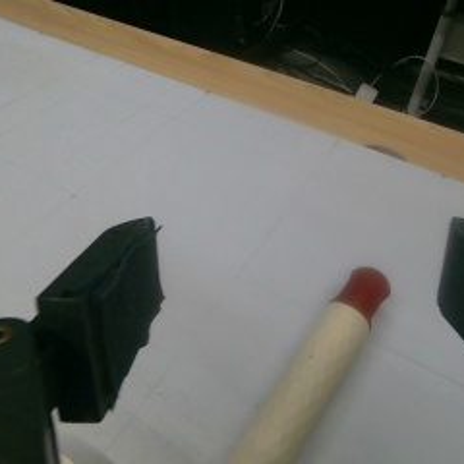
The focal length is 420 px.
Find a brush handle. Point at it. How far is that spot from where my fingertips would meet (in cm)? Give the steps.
Where the fingertips would meet: pixel (299, 256), depth ~ 11.2 cm
Brush handle: pixel (306, 377), depth ~ 17.3 cm
Ahead = object depth - fingertip depth = 17.3 - 11.2 = 6.1 cm
Right of the fingertips ~ 0.8 cm
Down from the fingertips ~ 5.4 cm
Straight-line distance = sqrt(ahead**2 + right**2 + down**2) = sqrt(6.1**2 + 0.8**2 + 5.4**2) = 8.2 cm
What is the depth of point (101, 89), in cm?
34.6
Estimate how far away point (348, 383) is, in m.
0.193
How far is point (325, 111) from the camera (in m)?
0.380
